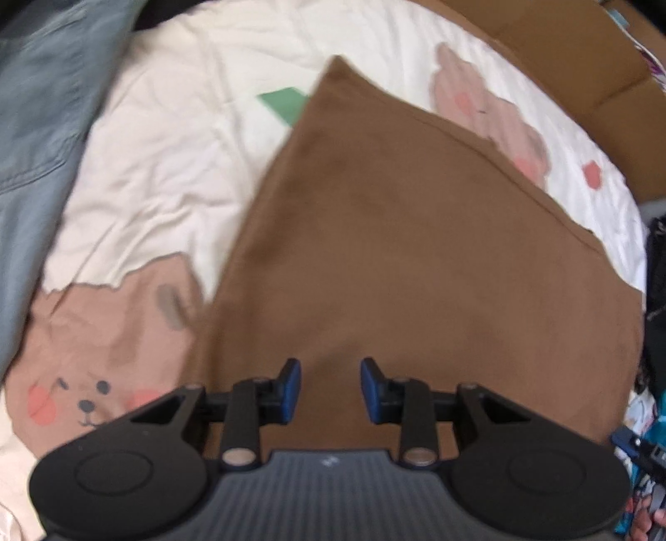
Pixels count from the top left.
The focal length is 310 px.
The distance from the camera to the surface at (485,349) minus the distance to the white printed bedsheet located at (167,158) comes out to 36 mm.
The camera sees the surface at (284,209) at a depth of 201 mm.
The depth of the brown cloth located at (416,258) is 221 mm.
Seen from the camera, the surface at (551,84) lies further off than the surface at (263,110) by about 123 mm.
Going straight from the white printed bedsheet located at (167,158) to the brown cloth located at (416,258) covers 201 mm.
